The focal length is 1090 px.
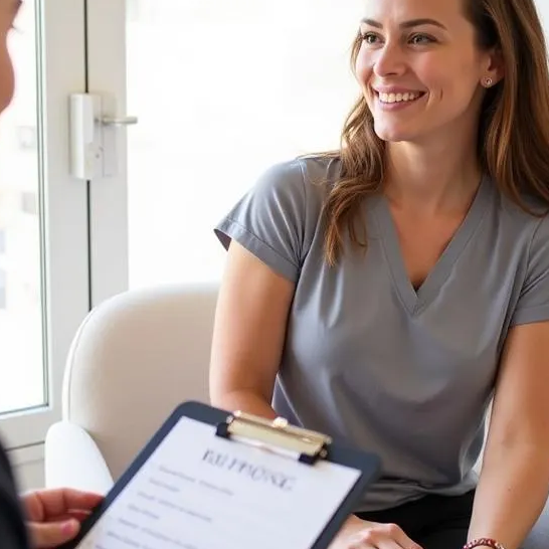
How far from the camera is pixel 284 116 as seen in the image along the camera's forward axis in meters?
2.79

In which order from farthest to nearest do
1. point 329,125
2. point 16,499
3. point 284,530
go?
point 329,125, point 284,530, point 16,499

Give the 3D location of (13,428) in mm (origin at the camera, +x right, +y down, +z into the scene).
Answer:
(-579, 343, 2408)

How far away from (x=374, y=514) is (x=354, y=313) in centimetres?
30

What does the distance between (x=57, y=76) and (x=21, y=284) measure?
1.54ft

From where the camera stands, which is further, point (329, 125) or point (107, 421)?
point (329, 125)

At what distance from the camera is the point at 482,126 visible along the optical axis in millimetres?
1804

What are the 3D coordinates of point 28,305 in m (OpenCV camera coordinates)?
(-0.55, 0.07, 2.44)

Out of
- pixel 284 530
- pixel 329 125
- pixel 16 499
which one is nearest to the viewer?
pixel 16 499

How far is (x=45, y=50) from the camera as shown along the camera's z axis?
2.31m

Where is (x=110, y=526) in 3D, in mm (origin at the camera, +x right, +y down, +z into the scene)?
(-150, 230, 999)

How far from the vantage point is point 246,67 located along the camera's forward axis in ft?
8.88

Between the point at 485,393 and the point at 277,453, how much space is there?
751mm

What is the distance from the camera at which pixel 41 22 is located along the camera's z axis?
2306 millimetres

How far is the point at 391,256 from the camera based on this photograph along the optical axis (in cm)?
166

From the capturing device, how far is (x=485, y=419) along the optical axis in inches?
72.2

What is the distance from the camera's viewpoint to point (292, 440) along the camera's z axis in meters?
1.01

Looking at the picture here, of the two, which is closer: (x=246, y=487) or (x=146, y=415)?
(x=246, y=487)

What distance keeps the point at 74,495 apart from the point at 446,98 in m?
0.92

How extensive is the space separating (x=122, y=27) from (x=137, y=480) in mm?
1587

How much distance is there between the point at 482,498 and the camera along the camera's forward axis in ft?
5.17

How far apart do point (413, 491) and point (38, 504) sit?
74 centimetres

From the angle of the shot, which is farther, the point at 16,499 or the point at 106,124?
the point at 106,124
